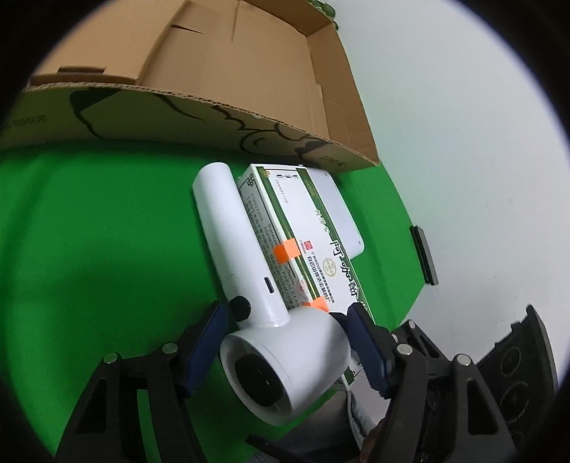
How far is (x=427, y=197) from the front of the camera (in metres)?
0.546

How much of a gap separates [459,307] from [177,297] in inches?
27.82

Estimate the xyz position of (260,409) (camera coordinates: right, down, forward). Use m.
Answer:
(-0.014, 0.090, 0.096)

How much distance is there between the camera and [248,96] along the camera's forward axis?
20.5 cm

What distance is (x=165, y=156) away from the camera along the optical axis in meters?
0.141

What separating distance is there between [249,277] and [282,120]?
21.7cm

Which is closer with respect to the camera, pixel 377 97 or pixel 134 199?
pixel 134 199

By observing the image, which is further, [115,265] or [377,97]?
[377,97]

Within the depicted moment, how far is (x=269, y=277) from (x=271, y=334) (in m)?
0.033

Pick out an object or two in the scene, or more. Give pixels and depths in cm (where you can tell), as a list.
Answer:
- green cloth (89, 232)
- long green-and-white carton (306, 249): 15.5 cm
- white hair dryer (285, 360): 9.0 cm
- cardboard box (320, 89): 30.9 cm

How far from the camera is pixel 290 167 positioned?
185mm

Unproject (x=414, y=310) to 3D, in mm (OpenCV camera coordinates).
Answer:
(410, 206, 596)

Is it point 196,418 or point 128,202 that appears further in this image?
point 128,202

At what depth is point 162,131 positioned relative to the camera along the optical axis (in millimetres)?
124

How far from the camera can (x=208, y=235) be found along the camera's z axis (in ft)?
0.433

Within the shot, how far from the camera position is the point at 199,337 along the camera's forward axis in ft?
0.265

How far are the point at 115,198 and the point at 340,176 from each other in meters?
0.294

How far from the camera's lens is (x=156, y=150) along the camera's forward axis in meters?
0.136
